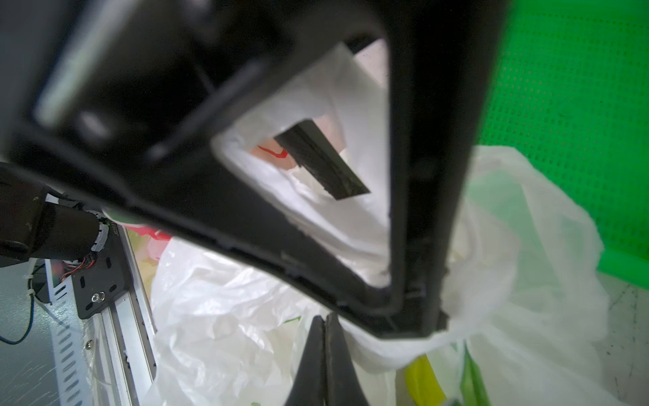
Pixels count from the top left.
distance from camera to the spot at pixel 65,274 - 31.3 cm.
the spot at pixel 109,297 distance to camera - 29.1 cm.
Euclidean the spot at pixel 590,90–the spot at pixel 137,292 - 59.3 cm.
the spot at pixel 137,292 distance from viewpoint - 29.5 cm.
farther from viewpoint the spot at pixel 313,379 vs the spot at pixel 142,238 - The spot at pixel 142,238.
